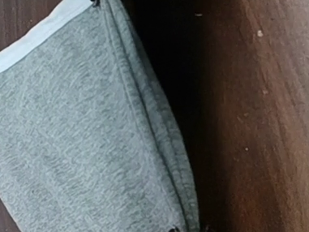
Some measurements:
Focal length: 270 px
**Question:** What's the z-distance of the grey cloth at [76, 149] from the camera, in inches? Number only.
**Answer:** 6.4

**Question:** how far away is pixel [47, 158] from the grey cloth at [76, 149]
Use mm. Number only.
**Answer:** 28

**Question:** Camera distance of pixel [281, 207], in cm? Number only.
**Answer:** 11.6

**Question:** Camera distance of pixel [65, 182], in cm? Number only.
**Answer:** 16.5

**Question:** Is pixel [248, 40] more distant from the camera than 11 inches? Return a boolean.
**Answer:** false

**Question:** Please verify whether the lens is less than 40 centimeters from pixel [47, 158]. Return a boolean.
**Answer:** true

